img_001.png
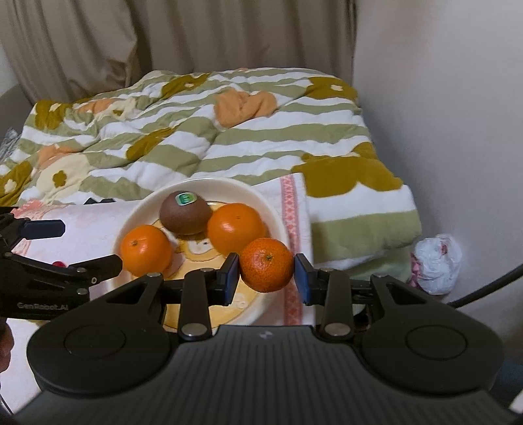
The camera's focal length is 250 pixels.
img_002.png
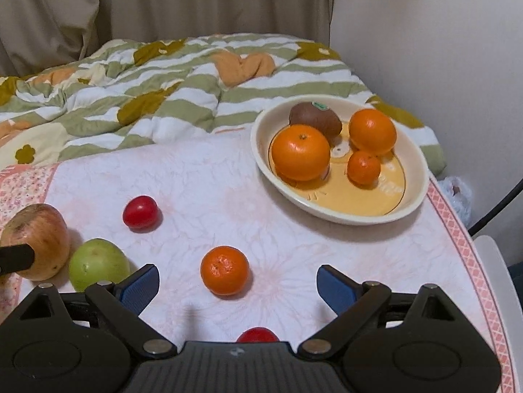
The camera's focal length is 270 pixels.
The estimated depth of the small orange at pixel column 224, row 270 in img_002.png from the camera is 19.0 cm.
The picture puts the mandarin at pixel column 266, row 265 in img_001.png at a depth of 12.6 cm.
